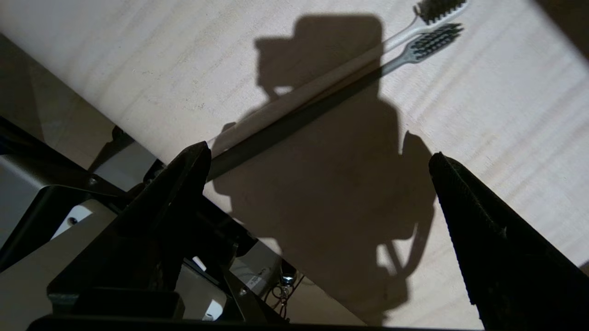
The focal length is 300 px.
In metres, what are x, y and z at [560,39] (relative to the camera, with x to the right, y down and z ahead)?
(0.135, -0.064, 0.151)

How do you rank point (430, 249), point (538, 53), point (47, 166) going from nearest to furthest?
1. point (538, 53)
2. point (430, 249)
3. point (47, 166)

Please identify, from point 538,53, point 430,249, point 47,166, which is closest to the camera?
point 538,53

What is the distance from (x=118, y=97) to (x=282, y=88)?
10.2 cm

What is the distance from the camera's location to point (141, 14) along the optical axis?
0.545 feet

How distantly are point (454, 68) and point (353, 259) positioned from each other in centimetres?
12.9

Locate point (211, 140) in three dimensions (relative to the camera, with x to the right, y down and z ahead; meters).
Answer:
(-0.051, -0.015, 0.183)

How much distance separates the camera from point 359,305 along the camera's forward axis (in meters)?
0.21

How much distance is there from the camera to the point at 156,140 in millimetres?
188

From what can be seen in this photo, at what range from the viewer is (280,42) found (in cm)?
16.3

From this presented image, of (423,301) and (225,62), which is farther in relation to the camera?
(423,301)

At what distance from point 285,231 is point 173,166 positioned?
11.2cm

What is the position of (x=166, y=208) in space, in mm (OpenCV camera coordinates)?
(-37, 13, 85)

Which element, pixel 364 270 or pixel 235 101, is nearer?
pixel 235 101

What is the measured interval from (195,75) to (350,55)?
3.51 inches

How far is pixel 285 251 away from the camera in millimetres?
201

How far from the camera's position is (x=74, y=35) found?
174 mm

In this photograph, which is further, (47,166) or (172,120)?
(47,166)

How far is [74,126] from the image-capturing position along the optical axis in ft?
3.28

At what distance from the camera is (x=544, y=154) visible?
0.17 m

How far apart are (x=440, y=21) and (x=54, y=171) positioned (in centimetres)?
38.5

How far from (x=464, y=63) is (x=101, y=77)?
0.685ft

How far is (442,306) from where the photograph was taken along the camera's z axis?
202mm
